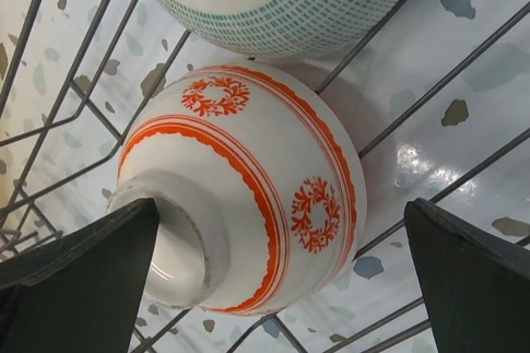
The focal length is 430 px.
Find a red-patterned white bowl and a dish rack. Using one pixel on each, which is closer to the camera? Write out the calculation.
Red-patterned white bowl: at (247, 165), depth ≈ 13.1 cm
Dish rack: at (14, 242), depth ≈ 35.3 cm
Comparison: 13.1 < 35.3
Closer to the camera: red-patterned white bowl
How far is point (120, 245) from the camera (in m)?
0.115
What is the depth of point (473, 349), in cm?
9.5
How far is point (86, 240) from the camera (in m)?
0.100
